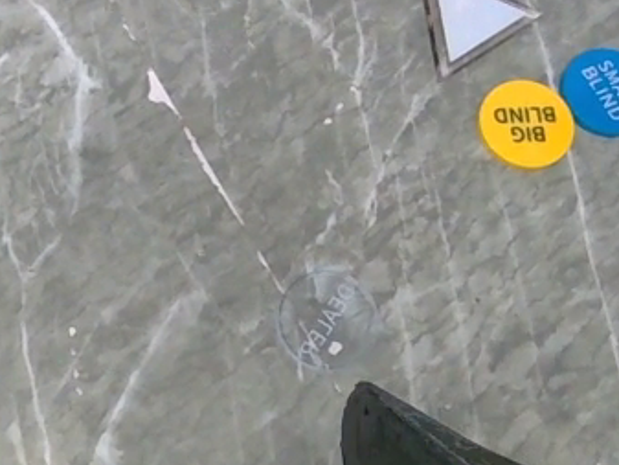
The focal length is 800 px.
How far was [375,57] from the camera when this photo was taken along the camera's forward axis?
45.4 cm

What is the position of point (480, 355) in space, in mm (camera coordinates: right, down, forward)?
(81, 61, 411)

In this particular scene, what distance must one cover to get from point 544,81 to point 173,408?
26.8 centimetres

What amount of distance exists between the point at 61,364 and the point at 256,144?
0.500 feet

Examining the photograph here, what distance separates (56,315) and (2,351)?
3.1 cm

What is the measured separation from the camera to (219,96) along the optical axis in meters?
0.43

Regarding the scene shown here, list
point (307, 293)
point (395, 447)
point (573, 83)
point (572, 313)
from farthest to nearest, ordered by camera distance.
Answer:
point (573, 83) > point (572, 313) > point (307, 293) > point (395, 447)

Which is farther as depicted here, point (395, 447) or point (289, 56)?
point (289, 56)

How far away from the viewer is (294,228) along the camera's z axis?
16.23 inches

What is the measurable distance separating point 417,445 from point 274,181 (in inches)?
12.27

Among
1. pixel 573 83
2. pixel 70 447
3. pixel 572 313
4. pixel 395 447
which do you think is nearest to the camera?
pixel 395 447

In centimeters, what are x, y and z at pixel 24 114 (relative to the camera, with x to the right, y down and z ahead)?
(-14.9, -6.2, 40.2)

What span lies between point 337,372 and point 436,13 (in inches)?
8.14

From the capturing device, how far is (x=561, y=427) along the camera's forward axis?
1.337 feet

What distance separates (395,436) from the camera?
4.83 inches

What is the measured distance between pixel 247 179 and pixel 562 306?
0.559 ft

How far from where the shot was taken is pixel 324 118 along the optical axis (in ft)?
1.43

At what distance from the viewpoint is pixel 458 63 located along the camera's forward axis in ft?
1.50

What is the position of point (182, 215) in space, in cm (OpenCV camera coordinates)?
(-6.5, -0.8, 40.2)

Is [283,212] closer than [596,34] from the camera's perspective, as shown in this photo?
Yes

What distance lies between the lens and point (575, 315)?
1.406 feet

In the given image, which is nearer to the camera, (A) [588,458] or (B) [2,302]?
(B) [2,302]

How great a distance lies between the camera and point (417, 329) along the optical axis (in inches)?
16.08
